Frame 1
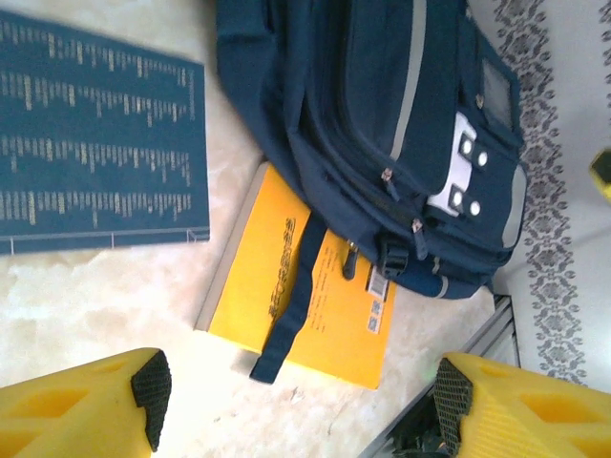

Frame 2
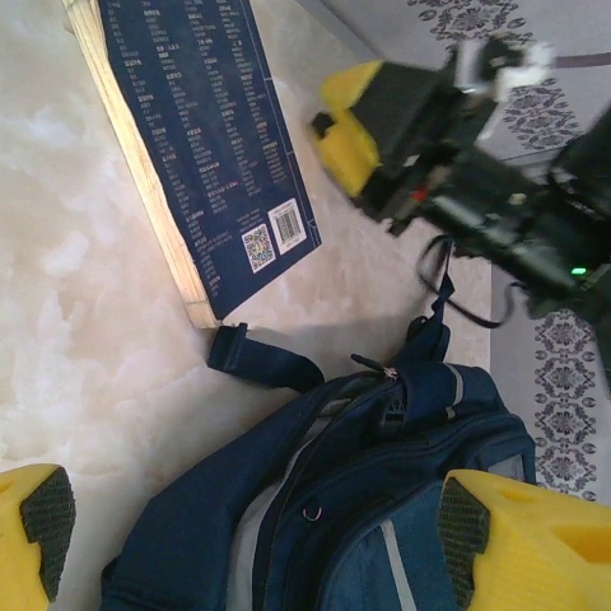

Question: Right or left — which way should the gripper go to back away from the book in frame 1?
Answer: right

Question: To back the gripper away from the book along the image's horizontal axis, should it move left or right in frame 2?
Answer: right

